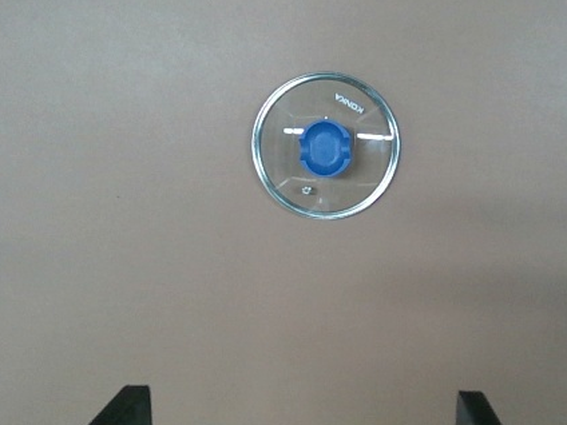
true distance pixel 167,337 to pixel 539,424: 49.9 cm
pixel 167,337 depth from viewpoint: 67.5 cm
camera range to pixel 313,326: 65.2 cm
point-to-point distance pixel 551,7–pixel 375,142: 25.0 cm
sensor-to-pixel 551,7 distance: 56.1 cm
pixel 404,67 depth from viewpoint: 59.0 cm
